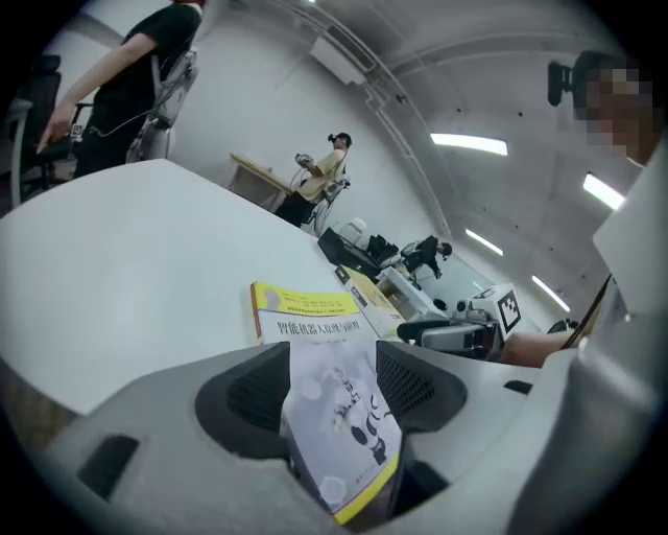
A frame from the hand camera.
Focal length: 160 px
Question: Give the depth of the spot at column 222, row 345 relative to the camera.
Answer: Maybe 124 millimeters.

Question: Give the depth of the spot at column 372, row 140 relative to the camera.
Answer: Maybe 2786 millimeters.

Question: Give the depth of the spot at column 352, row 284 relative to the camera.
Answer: Maybe 431 millimeters.

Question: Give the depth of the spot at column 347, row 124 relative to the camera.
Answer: Maybe 2455 millimeters.

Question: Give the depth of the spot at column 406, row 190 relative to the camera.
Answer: Maybe 3777 millimeters.

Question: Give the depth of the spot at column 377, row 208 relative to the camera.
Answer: Maybe 3771 millimeters.

